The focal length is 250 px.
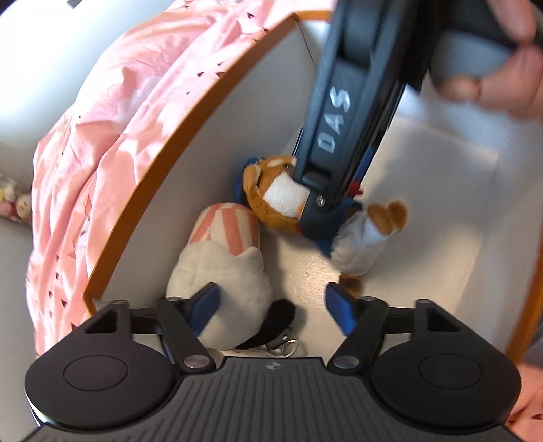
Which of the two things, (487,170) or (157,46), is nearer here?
(487,170)

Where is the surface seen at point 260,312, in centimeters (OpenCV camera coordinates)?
(-0.7, 5.4, 15.6)

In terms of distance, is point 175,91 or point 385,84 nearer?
point 385,84

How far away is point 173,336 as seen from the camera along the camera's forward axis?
7.1 cm

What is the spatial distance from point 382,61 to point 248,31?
40.7 cm

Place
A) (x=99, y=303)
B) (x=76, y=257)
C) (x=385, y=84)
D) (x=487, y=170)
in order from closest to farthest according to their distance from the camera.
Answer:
(x=385, y=84)
(x=99, y=303)
(x=487, y=170)
(x=76, y=257)

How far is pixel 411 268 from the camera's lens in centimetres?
17.3

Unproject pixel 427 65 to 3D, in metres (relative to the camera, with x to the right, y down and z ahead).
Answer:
(0.065, -0.067, 0.075)

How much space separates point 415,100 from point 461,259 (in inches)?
5.90

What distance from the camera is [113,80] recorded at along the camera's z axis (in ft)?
1.17

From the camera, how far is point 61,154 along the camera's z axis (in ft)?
1.66

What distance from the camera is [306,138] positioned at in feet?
0.26

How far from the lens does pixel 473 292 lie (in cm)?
14.4

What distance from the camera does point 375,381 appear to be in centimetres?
5.0

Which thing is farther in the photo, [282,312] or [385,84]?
[282,312]

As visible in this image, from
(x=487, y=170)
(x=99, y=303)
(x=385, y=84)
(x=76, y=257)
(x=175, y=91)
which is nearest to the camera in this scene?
(x=385, y=84)

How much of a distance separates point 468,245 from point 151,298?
26.0 cm

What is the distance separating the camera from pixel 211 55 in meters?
0.30

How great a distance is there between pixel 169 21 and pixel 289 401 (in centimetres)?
62.1

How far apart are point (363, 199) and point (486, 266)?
123 mm

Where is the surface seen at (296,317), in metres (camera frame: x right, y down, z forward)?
(0.019, 0.071, 0.190)

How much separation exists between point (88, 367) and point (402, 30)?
12.3 cm

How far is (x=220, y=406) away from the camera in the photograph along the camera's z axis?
0.144 ft
